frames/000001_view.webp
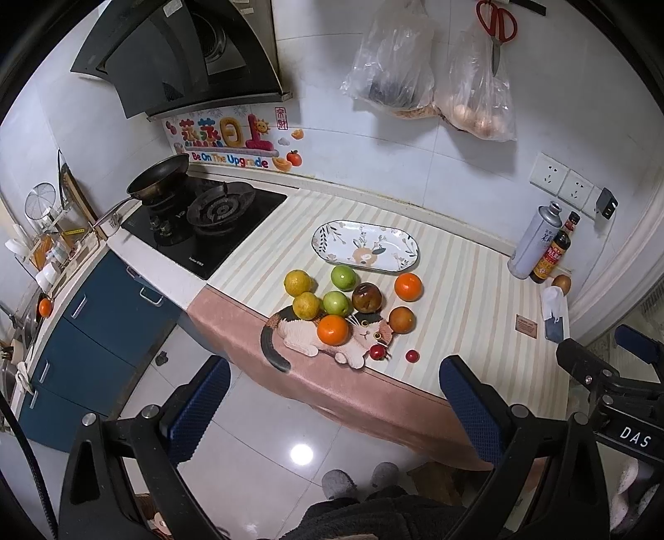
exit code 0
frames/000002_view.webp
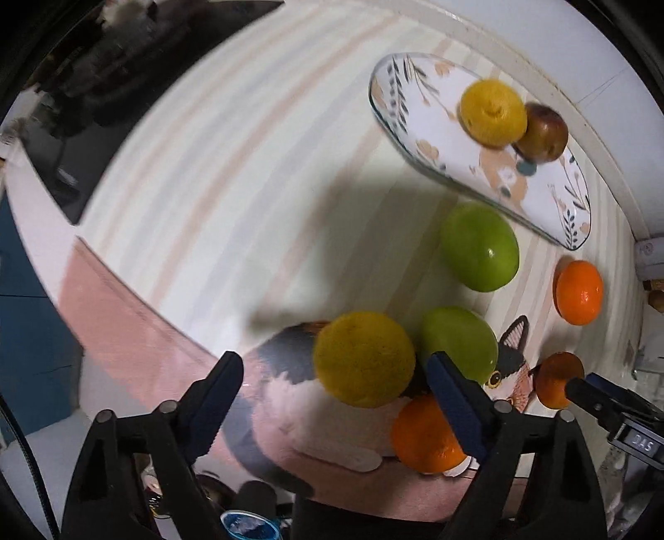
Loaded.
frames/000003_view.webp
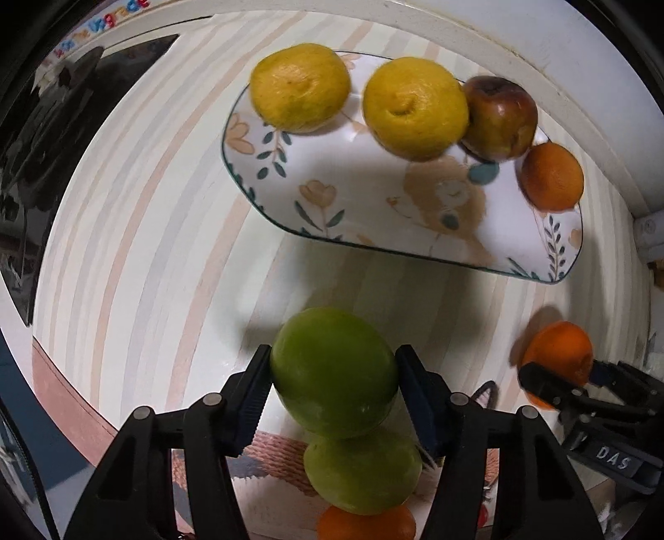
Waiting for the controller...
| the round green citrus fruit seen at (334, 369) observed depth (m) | 0.087 |
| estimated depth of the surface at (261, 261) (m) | 0.148 |
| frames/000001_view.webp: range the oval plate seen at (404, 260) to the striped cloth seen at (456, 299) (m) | 0.166 |
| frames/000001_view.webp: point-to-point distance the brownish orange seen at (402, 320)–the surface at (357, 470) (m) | 0.914 |
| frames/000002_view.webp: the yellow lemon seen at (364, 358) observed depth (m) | 0.123 |
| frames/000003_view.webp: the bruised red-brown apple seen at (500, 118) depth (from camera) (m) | 0.110 |
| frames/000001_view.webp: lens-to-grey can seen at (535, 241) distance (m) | 0.496 |
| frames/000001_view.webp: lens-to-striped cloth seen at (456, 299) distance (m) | 0.571 |
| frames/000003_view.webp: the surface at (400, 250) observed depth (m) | 0.146 |
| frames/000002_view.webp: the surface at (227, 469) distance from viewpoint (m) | 0.159 |
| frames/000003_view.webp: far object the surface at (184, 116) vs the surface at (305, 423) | surface at (184, 116) |
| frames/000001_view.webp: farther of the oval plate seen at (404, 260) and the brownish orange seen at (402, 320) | oval plate |
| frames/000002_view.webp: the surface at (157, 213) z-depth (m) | 0.167 |
